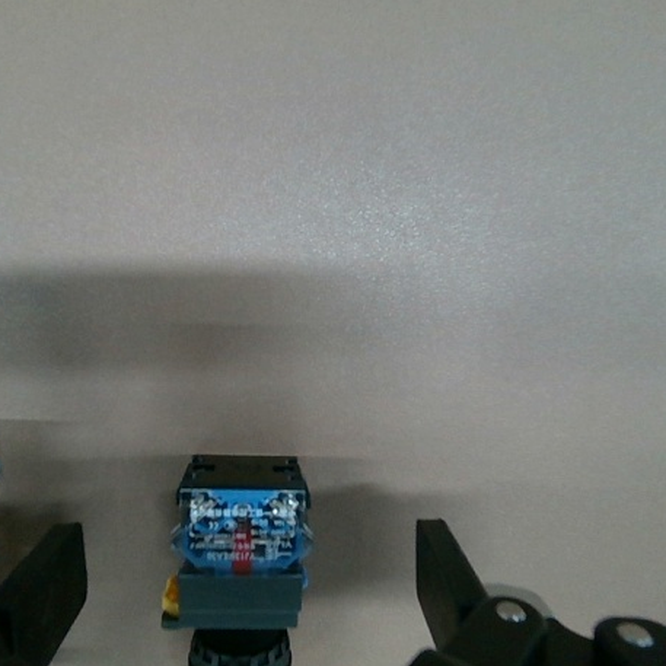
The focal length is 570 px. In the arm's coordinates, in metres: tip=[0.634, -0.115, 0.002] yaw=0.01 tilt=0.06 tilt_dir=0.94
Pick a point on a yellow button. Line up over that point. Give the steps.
Yellow button: at (171, 598)
Where the gripper would land: (250, 531)
Offset right in the picture ≈ -0.022 m
Offset up in the picture ≈ -0.013 m
Picture right, in the arm's axes = (cos(yaw), sin(yaw)) = (cos(0.01), sin(0.01)) = (1.000, 0.010)
Picture up, in the arm's axes = (-sin(yaw), cos(yaw)) = (-0.010, 1.000)
Move = offset right * picture right + offset up * picture up = -0.022 * (1.000, 0.010) + (-0.013) * (-0.010, 1.000) = (-0.022, -0.013) m
New position = tip + move = (0.634, -0.115) + (-0.022, -0.013) = (0.612, -0.128) m
Length of the move = sqrt((-0.022)^2 + (-0.013)^2) = 0.026 m
Lined up to begin with (within 0.02 m)? 0.026 >= 0.02, so no
